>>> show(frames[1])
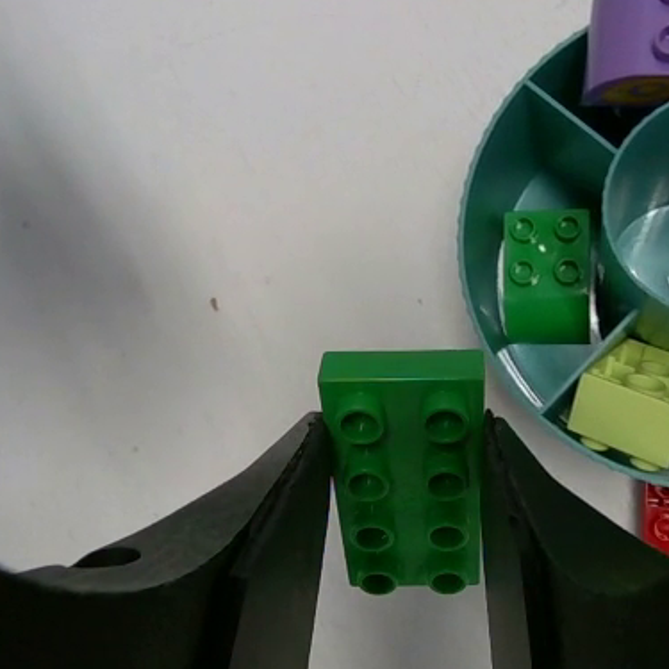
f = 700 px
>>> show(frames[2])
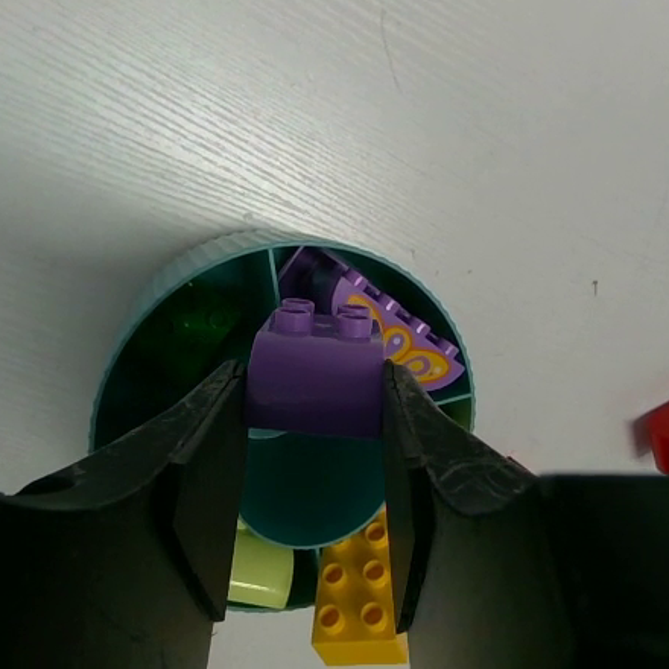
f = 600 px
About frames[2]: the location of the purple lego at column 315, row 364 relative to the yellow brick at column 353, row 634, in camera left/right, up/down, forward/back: 1.1 centimeters to the left, 10.3 centimeters up and 7.1 centimeters back
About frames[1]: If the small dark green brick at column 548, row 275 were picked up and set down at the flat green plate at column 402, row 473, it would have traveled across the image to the left.
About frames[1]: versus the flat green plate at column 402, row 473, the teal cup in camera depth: farther
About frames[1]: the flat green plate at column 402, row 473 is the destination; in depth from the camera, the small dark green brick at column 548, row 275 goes closer
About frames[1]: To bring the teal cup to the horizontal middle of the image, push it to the left.
